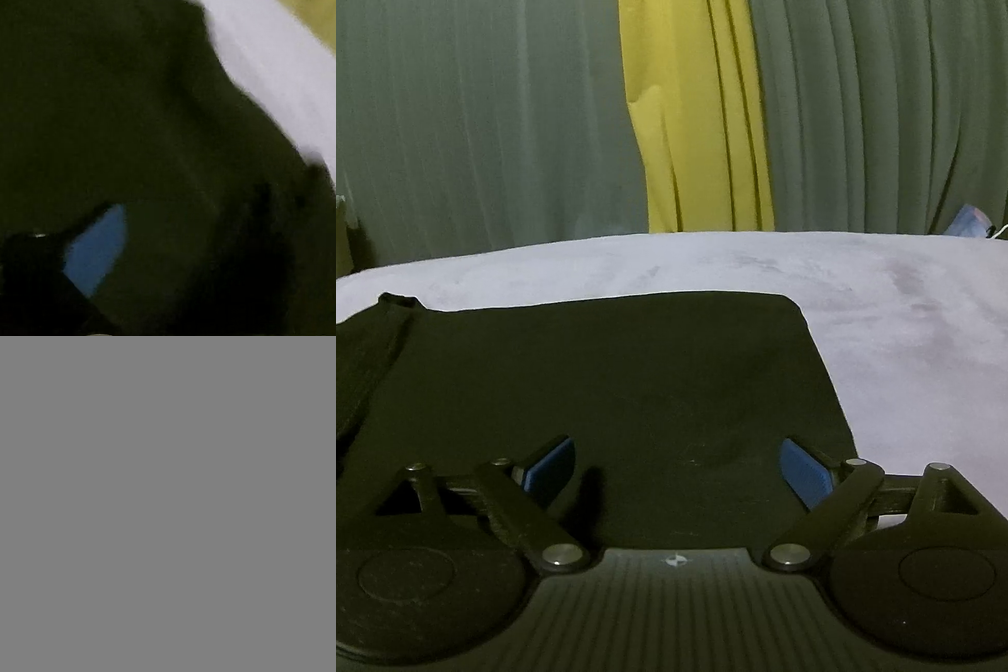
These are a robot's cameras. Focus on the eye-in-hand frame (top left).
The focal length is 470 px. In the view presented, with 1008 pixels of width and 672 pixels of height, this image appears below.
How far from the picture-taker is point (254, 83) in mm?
317

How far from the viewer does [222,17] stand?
0.34 metres

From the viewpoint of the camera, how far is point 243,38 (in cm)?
33.7

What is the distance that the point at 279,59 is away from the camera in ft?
1.17

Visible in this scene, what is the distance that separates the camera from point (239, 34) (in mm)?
337

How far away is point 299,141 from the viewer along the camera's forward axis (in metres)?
0.31
